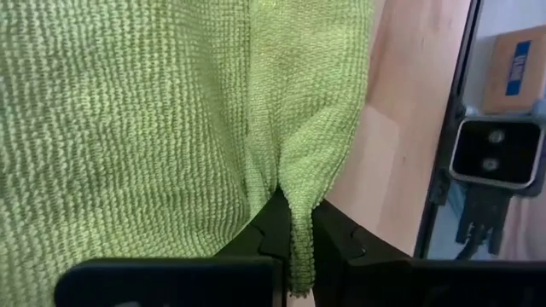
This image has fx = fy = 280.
Which way to the green towel near (181, 105) from the tool tip, left or right? Answer: left
Self-check: in my camera frame, up or down to aim at the green towel near (181, 105)? Answer: up
